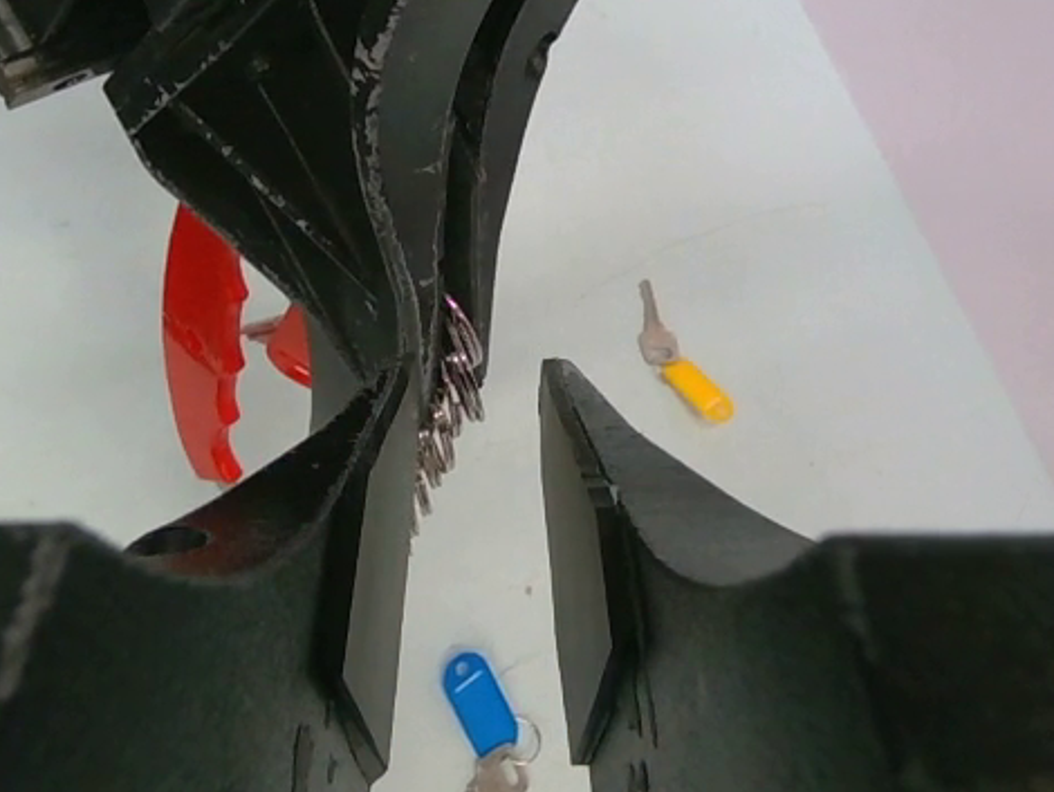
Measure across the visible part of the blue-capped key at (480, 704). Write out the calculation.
Actual size ≈ 4.2 cm
Edges: (456, 656), (501, 746)
Apparent size = √((501 - 456)² + (746 - 656)²) = 101 px
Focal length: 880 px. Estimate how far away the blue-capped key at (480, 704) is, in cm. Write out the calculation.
Depth = focal length × actual size / apparent size = 880 × 4.2 / 101 = 36.6 cm
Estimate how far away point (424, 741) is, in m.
0.360
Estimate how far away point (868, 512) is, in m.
0.535
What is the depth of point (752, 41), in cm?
67.0
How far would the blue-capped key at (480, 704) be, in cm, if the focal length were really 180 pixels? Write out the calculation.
Depth = focal length × actual size / apparent size = 180 × 4.2 / 101 = 7.5 cm
